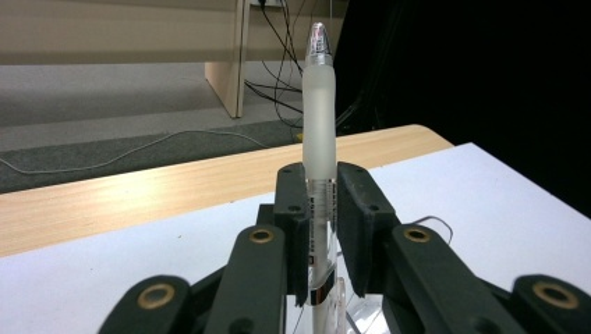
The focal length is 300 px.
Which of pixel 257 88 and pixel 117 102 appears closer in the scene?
pixel 117 102

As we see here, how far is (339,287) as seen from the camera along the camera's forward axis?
9.7cm

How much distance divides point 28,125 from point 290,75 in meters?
1.44

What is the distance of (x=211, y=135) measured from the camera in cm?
159.3

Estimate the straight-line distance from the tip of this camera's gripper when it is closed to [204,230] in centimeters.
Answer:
18.8

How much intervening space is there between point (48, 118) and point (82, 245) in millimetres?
1632

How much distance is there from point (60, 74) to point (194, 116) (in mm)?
895

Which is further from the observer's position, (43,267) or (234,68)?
(234,68)

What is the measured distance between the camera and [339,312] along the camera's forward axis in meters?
0.10

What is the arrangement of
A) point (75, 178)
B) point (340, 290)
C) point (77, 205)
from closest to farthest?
1. point (340, 290)
2. point (77, 205)
3. point (75, 178)

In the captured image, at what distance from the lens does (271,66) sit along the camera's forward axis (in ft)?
7.16

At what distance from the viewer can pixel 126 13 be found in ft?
4.07

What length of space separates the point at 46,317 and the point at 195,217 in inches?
4.76

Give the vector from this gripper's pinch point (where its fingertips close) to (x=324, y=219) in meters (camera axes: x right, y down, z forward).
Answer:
(0.000, 0.010, -0.014)

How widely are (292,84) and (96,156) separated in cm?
125.8

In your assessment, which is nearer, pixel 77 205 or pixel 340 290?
pixel 340 290

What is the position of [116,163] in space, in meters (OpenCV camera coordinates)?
(-0.783, -0.017, 1.316)

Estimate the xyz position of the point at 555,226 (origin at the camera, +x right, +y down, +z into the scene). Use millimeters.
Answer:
(310, 70, 357)

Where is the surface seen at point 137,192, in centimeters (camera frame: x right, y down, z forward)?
(-16.6, 2.7, 31.7)

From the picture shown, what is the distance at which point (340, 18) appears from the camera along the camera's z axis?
66.33 inches

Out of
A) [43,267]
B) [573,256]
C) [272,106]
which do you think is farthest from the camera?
[272,106]

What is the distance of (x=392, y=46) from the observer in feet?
3.81

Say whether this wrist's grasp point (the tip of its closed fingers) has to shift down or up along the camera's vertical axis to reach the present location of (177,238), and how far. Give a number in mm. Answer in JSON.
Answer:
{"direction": "down", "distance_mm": 54}

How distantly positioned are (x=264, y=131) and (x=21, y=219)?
1452 millimetres

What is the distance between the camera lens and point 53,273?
21.8 centimetres

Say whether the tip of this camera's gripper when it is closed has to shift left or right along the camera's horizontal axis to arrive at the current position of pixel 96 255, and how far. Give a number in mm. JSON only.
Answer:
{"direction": "left", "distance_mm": 164}

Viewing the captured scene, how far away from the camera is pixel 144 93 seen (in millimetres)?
1799
